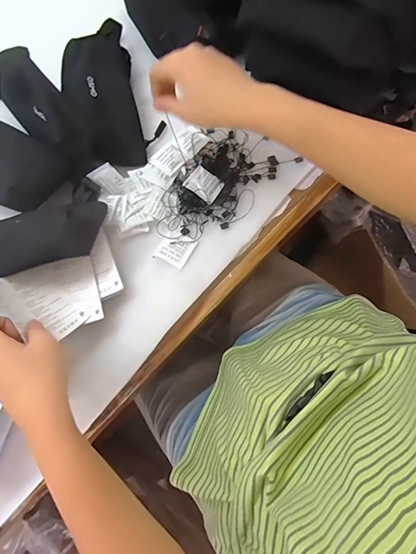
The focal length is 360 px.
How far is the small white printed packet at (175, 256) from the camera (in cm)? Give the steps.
Edge pixels: (161, 242), (190, 256)
Physical size ≈ 4.0 cm
Size in the image = √((190 − 161)² + (256 − 242)²) = 32 px
Depth = focal length × physical size / size in the image = 360 × 4.0 / 32 = 45.0 cm
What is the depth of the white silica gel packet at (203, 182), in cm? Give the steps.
Edge pixels: (190, 174), (218, 195)
Physical size ≈ 4.4 cm
Size in the image = √((218 − 190)² + (195 − 174)²) = 35 px
Depth = focal length × physical size / size in the image = 360 × 4.4 / 35 = 45.3 cm
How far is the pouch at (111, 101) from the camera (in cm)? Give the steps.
Edge pixels: (105, 20), (140, 167)
Physical size ≈ 19.4 cm
Size in the image = √((140 − 105)² + (167 − 20)²) = 151 px
Depth = focal length × physical size / size in the image = 360 × 19.4 / 151 = 46.3 cm
